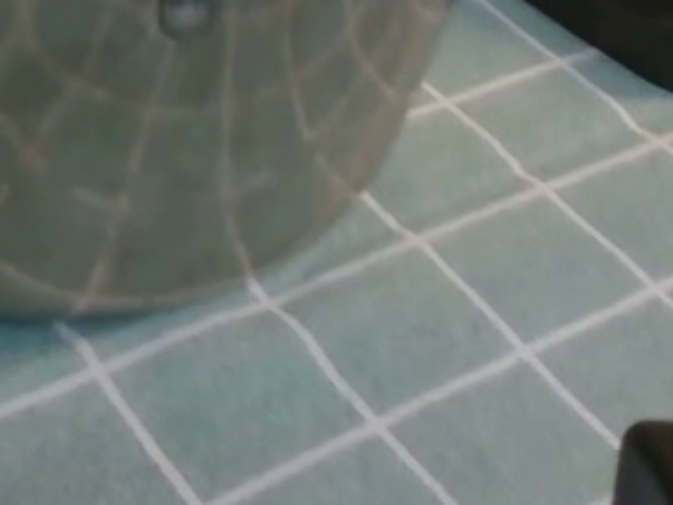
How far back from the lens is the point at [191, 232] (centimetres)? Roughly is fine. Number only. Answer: 32
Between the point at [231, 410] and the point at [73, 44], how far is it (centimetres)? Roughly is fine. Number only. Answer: 10
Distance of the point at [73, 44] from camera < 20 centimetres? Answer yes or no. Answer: No.
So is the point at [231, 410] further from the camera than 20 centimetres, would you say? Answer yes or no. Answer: Yes.
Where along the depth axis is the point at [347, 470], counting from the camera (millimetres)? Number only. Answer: 327
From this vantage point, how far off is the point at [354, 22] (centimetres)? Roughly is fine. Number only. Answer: 29
